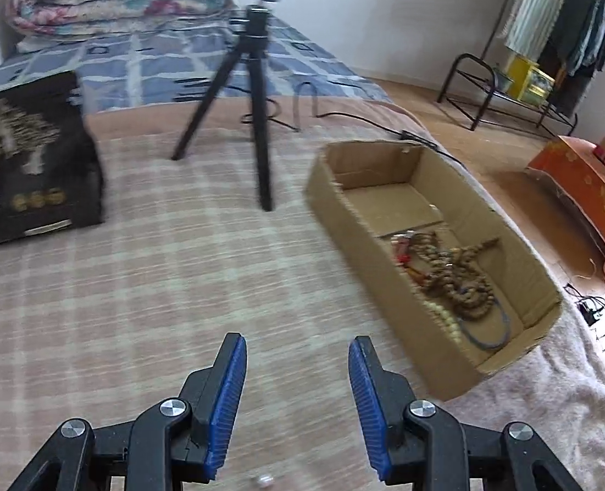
Operator: Please determine how far apart the spot at pixel (262,300) and the small white bead at pixel (264,481) are. A rough figure will do. Tell me briefly.
Robot: Estimated: 142 mm.
Operator: Does the small white bead at pixel (264,481) lie beyond 400 mm of the camera? Return a boolean.
Robot: false
Operator: Looking at this photo, what's the depth of the spot at pixel (262,300)? A rough figure will do. Tell me briefly.
Robot: Approximately 271 mm.
Operator: What's the as-the-crow-flies distance from the spot at pixel (454,4) to the spot at pixel (238,50)? A rough figure will do. Tell me briefly.
Robot: Looks like 2052 mm.
Operator: Would you say the spot at pixel (449,15) lies more than 1000 mm from where the camera is? Return a boolean.
Robot: true
